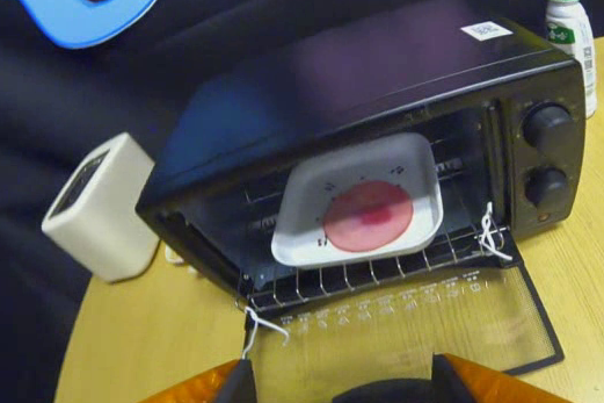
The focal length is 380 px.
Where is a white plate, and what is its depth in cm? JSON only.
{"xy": [397, 160], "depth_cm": 34.2}
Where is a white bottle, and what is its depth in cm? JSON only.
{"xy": [567, 21], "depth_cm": 32.4}
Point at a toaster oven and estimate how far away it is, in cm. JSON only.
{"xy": [417, 108], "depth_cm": 20.7}
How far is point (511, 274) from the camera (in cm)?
30.6
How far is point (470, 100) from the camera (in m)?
0.204
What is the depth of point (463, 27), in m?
0.269
